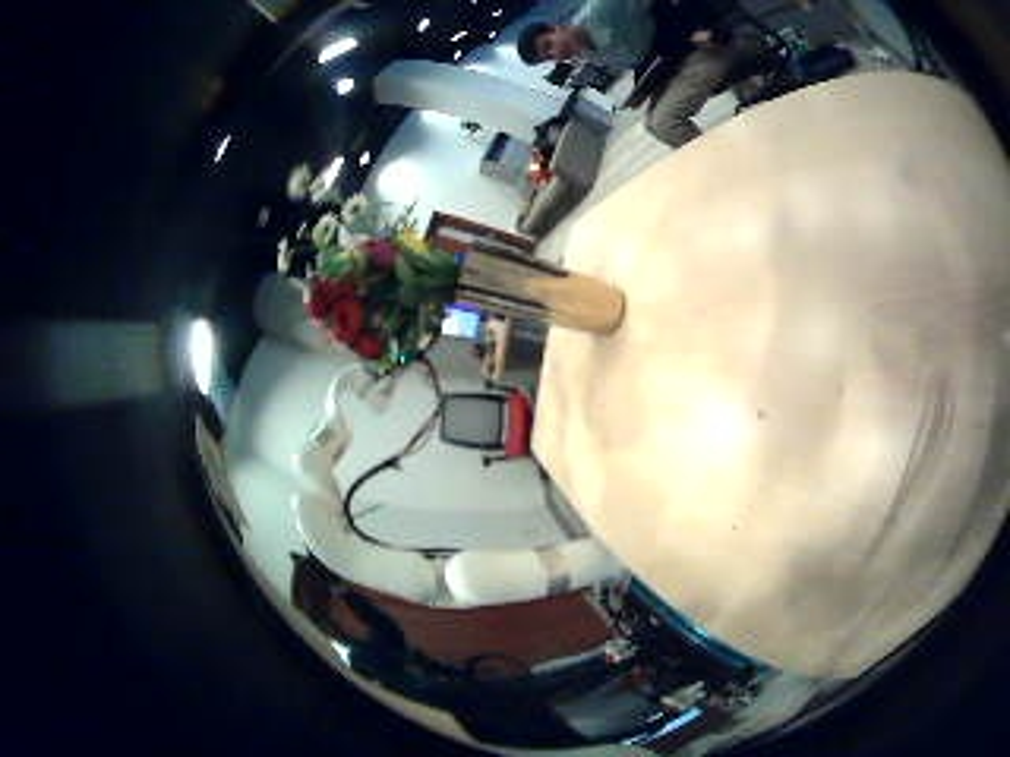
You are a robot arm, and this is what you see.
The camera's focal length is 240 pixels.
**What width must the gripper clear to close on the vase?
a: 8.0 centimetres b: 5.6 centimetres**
a: 8.0 centimetres

